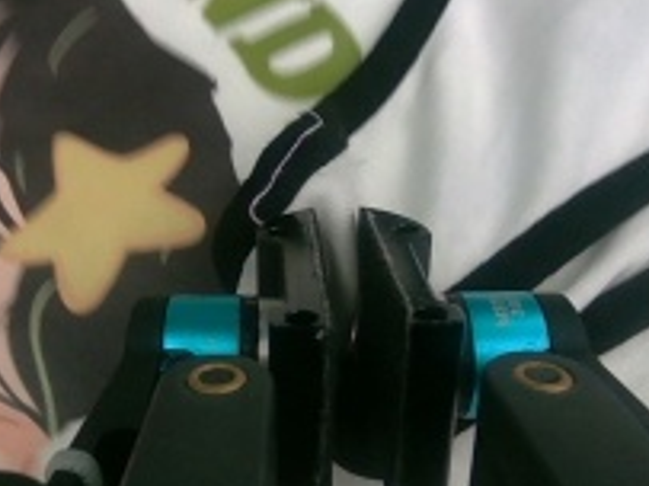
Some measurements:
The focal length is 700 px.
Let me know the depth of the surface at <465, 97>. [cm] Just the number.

14.4

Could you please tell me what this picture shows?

It shows a black gripper with bright blue parts over white printed fabric with black straps and a yellow star.

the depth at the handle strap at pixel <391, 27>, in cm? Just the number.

15.2

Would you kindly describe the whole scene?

A black gripper with shiny blue sections reaches in from the bottom of the view, above white fabric. The fabric has a print with a yellow star on a dark area and some green lettering. Black straps run across it, and one of them has a line of pale stitching.

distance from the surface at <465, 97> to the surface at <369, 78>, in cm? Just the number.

2.0

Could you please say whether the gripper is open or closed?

The gripper is slightly open, with a narrow gap between its jaws.

